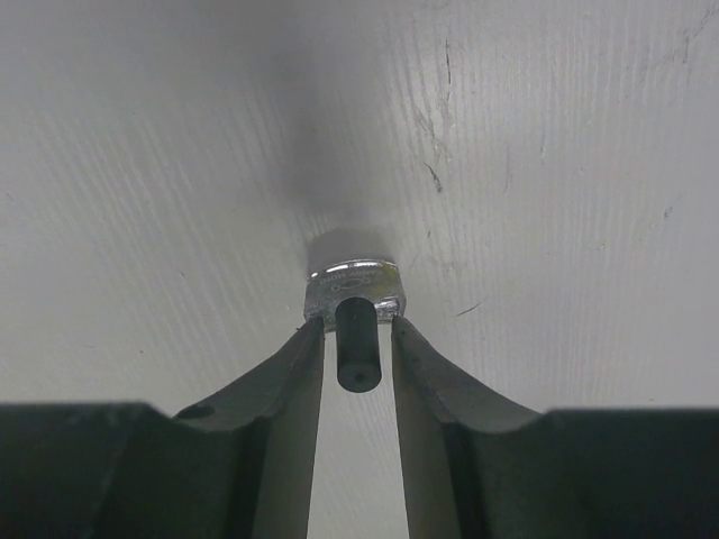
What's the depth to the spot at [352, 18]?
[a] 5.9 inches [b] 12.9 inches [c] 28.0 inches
a
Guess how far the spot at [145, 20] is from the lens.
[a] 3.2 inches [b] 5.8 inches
b
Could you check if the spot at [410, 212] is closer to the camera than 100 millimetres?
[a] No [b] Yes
a
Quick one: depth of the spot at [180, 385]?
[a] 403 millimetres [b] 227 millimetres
b
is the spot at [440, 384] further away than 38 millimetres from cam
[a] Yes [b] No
a
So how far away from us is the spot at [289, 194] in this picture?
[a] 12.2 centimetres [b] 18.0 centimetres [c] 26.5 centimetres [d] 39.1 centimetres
b
